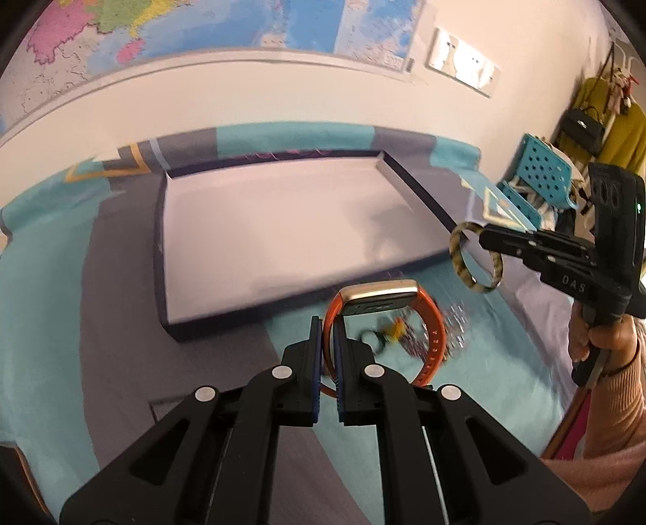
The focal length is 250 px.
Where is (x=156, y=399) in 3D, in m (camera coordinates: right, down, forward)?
(-0.114, 0.094, 0.119)

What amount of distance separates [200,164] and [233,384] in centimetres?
22.6

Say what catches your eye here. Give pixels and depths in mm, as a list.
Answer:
- orange watch (434, 339): 123 mm

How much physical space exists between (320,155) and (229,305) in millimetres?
218

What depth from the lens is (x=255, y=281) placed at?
0.637 feet

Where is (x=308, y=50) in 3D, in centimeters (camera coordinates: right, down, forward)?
(-2.2, -28.3, 24.6)

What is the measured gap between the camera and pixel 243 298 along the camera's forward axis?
182mm

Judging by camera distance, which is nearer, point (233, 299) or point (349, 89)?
point (233, 299)

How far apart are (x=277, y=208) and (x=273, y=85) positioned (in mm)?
185

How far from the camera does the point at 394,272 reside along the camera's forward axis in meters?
0.207

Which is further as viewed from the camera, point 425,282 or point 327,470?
point 425,282

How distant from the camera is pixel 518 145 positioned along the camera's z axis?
60.7 cm

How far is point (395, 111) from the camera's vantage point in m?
0.375

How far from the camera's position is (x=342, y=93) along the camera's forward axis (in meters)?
0.317

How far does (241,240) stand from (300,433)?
0.167m

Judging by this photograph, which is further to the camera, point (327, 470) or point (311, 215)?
point (311, 215)

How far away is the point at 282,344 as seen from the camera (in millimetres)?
169

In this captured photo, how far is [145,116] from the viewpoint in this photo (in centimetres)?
21.7
